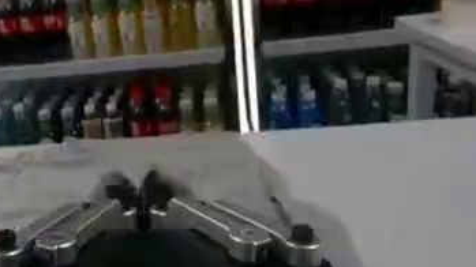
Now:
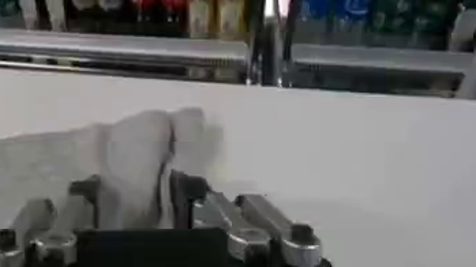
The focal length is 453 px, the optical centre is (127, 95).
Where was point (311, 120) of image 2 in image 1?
[259, 141]
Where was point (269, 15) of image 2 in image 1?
[245, 132]
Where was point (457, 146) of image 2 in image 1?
[334, 142]
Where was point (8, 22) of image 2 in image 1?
hidden
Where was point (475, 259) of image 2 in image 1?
[337, 176]
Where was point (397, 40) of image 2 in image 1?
hidden
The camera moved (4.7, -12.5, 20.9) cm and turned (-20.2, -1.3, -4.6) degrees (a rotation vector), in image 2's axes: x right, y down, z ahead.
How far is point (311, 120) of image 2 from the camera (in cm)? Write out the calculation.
Same point in image 1: (259, 141)
Lens distortion: small
Without the rotation = (259, 141) rotated by (20.2, 1.3, 4.6) degrees = (276, -10)
Shift in y = -10 − 120 = -130 px
Pixels from centre = -10 − 95 = -105 px
Depth = (focal length × move down − pixels from centre × move ahead) ÷ shift = (453 × (-12.5) − (-105) × 20.9) ÷ (-130) = (-5662.5 − (-2194.5)) ÷ (-130) = -3468 ÷ (-130) = 26.7 cm
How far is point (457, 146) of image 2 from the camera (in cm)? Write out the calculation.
Same point in image 1: (334, 142)
Lens distortion: small
Without the rotation = (334, 142) rotated by (20.2, 1.3, 4.6) degrees = (353, -3)
Shift in y = -3 − 146 = -149 px
Pixels from centre = -3 − 95 = -98 px
Depth = (focal length × move down − pixels from centre × move ahead) ÷ shift = (453 × (-12.5) − (-98) × 20.9) ÷ (-149) = (-5662.5 − (-2048.2)) ÷ (-149) = -3614.3 ÷ (-149) = 24.3 cm
